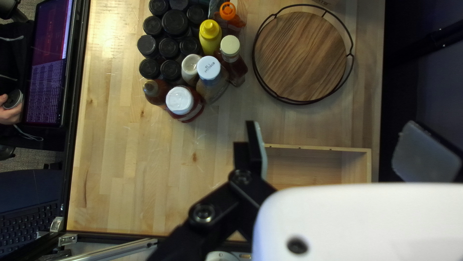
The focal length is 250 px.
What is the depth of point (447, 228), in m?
0.07
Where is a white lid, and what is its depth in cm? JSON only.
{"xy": [179, 98], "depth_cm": 49.4}
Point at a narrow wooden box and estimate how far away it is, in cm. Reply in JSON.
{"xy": [302, 165], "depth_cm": 62.7}
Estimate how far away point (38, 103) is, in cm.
68.7
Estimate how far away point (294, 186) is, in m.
0.62
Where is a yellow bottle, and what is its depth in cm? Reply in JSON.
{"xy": [209, 28], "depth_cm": 49.9}
